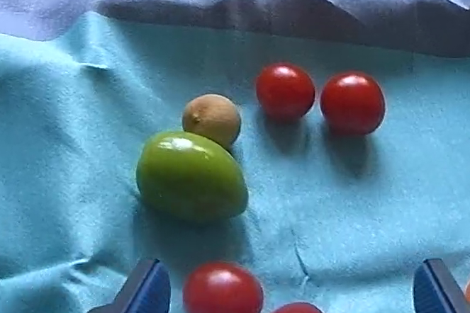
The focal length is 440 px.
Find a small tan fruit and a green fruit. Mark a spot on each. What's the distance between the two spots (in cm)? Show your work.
Small tan fruit: pixel (210, 115), depth ≈ 18.0 cm
Green fruit: pixel (187, 175), depth ≈ 15.5 cm
Gap in the image plane ≈ 2.5 cm
Depth gap = 18.0 − 15.5 = 2.5 cm
Straight-line distance = √(gap in the image plane² + depth gap²) = √(2.5² + 2.5²) = 3.5 cm
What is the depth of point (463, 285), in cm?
18.0
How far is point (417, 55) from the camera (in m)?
0.252
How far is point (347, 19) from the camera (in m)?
0.230
